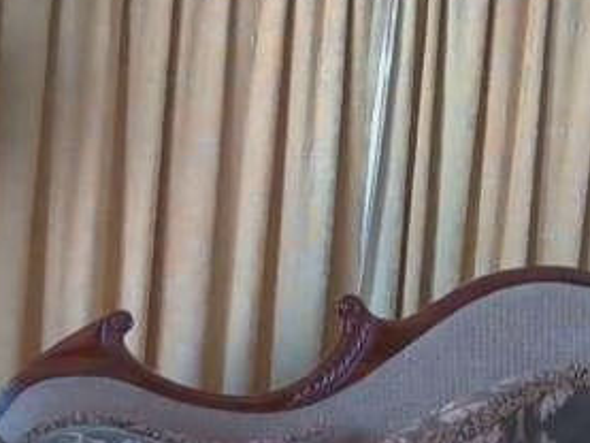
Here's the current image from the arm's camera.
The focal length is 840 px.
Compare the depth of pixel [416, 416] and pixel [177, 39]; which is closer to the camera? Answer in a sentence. Pixel [416, 416] is nearer the lens.
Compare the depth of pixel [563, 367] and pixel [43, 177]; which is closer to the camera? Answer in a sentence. Pixel [563, 367] is nearer the lens.
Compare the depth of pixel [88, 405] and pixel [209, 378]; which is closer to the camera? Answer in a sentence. Pixel [88, 405] is nearer the lens.
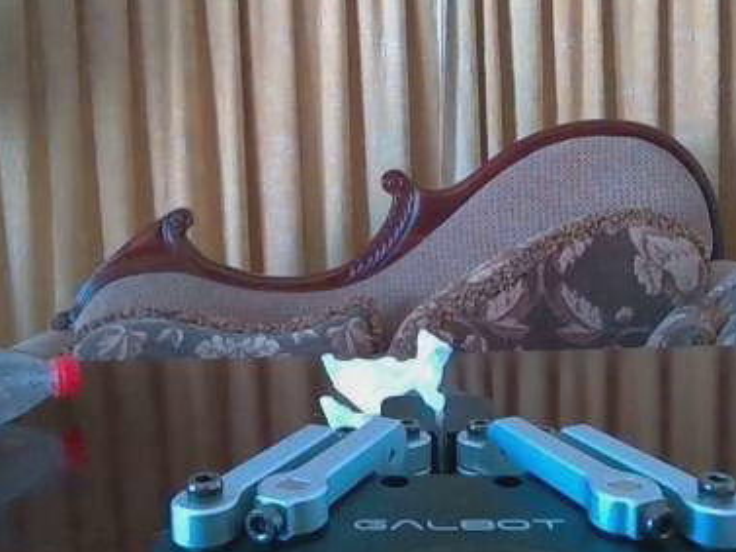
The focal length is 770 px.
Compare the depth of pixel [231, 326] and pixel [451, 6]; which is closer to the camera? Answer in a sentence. Pixel [231, 326] is nearer the lens.
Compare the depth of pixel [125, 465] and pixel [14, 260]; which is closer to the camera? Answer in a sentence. Pixel [125, 465] is nearer the lens.
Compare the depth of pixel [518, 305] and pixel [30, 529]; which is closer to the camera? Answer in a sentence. Pixel [30, 529] is nearer the lens.
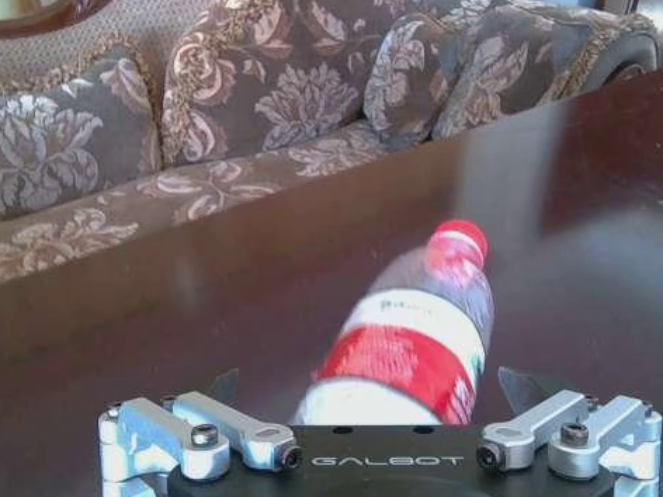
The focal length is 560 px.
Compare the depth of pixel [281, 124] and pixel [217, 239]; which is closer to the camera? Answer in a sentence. Pixel [217, 239] is nearer the lens.
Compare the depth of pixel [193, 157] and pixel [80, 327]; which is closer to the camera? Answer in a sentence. Pixel [80, 327] is nearer the lens.
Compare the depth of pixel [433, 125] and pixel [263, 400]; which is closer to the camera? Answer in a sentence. Pixel [263, 400] is nearer the lens.
